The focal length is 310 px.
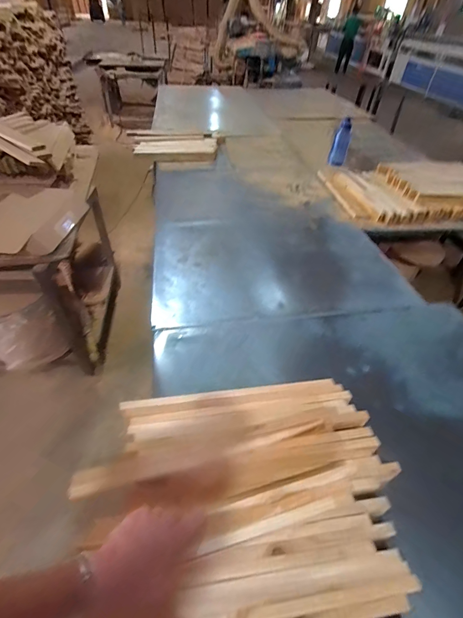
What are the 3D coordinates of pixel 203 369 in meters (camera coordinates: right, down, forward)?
(-0.078, 0.169, 0.868)

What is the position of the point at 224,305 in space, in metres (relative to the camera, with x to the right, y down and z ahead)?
(-0.026, -0.014, 1.078)

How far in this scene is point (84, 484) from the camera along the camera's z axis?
54.5 cm

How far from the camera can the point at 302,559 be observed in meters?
0.531

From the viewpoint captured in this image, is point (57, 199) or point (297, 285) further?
point (57, 199)

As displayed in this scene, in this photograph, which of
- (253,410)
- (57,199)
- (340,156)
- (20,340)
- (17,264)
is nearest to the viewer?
(253,410)

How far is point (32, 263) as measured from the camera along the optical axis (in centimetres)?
117.3

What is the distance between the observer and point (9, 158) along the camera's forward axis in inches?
56.37

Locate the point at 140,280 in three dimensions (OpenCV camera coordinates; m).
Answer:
(-0.682, -0.214, 2.296)

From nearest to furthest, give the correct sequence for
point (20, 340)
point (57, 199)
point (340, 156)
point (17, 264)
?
point (17, 264), point (20, 340), point (57, 199), point (340, 156)

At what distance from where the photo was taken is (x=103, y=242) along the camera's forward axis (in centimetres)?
208.4

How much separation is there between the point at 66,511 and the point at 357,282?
1477 millimetres

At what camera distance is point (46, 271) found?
121.3cm

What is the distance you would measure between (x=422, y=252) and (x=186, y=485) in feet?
6.941

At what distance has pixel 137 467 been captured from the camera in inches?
23.00

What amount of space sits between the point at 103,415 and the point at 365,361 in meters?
1.237

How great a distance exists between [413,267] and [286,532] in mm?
2056

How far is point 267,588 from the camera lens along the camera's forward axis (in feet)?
1.645

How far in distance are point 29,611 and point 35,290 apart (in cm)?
116.8

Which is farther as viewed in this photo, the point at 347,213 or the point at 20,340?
the point at 347,213

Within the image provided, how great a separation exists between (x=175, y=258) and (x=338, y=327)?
2.207ft

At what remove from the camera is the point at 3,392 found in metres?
1.710
